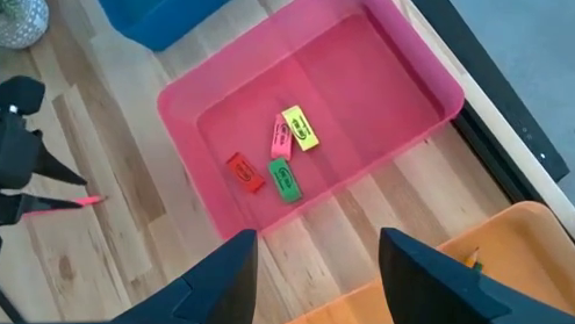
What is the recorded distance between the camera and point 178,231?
0.43 m

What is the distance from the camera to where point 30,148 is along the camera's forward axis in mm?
311

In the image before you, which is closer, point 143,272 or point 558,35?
point 143,272

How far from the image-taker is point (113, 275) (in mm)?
440

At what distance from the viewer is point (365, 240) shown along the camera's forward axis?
1.258 feet

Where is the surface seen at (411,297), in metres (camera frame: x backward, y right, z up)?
(-0.083, 0.028, -0.030)

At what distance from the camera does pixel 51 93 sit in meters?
0.52

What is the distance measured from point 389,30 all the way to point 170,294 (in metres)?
0.40

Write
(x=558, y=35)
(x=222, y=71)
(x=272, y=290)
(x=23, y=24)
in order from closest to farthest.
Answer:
(x=272, y=290) → (x=222, y=71) → (x=23, y=24) → (x=558, y=35)

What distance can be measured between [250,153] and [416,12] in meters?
0.24

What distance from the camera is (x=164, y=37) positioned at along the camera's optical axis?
1.555 ft

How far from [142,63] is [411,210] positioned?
380 millimetres

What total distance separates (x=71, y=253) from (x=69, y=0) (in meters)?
0.36

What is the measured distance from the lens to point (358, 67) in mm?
423

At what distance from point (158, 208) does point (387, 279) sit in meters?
0.39

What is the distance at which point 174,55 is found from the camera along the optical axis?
0.49 m

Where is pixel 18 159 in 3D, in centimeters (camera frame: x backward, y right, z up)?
(-30.3, -21.9, 0.2)

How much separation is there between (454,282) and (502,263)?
33.2 cm

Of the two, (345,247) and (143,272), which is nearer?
(345,247)

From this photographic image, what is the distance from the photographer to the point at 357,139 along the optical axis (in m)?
0.41

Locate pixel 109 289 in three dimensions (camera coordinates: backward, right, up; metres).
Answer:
(-0.437, -0.211, -0.152)

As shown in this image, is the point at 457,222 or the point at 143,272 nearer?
the point at 457,222

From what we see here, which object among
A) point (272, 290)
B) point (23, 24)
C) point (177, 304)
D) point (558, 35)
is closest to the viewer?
point (177, 304)
